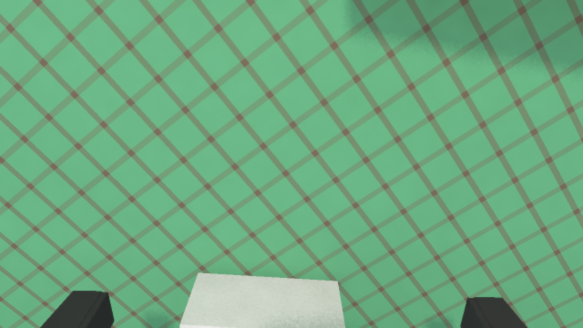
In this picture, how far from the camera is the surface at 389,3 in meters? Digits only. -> 0.102
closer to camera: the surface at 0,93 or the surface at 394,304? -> surface at 0,93
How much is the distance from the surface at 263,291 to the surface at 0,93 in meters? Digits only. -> 0.099
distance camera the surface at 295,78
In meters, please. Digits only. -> 0.109
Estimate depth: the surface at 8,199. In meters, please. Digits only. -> 0.124
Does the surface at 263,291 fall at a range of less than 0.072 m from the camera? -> No.
